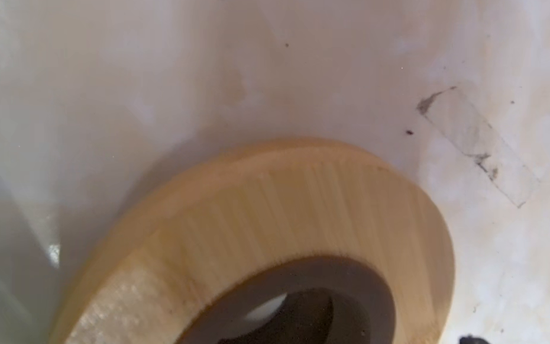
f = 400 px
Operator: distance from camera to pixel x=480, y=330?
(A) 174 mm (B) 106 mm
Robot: (A)
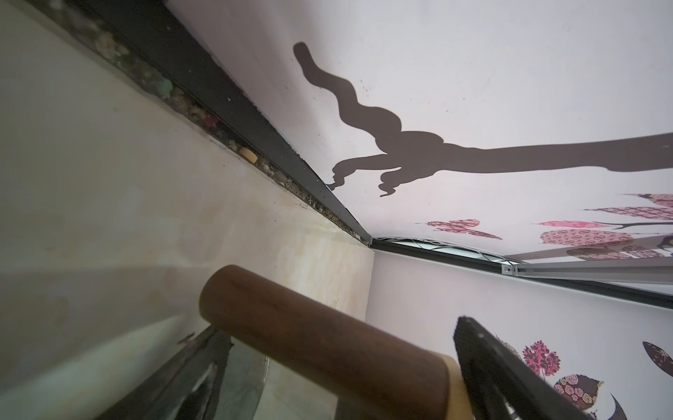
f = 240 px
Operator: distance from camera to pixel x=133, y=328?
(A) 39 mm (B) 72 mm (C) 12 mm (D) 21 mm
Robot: (B)
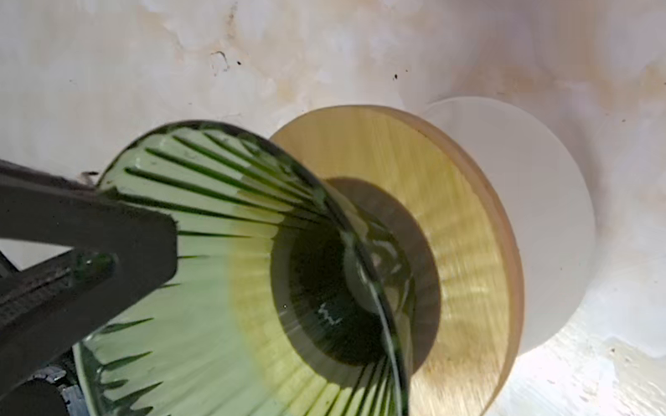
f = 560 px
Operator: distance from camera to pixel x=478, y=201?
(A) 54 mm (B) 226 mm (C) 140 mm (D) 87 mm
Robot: (C)
